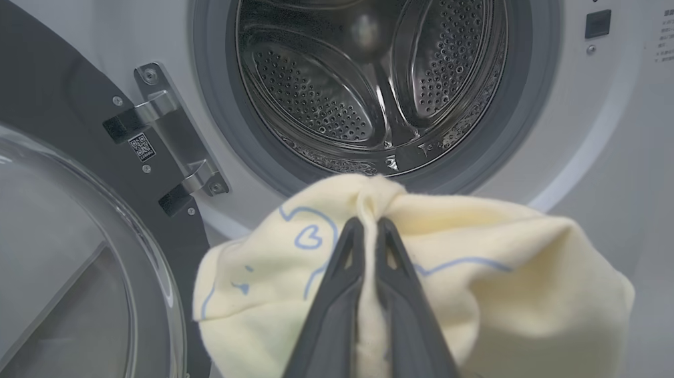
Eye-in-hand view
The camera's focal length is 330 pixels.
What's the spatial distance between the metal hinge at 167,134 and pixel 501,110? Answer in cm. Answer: They're about 32.6 cm apart.
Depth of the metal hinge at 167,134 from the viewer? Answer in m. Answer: 0.320 m.
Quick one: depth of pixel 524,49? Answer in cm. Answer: Roughly 28.2 cm.
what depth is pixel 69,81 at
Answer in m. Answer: Its depth is about 0.240 m.
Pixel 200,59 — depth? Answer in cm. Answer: Maybe 30.4 cm.
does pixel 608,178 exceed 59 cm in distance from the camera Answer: no
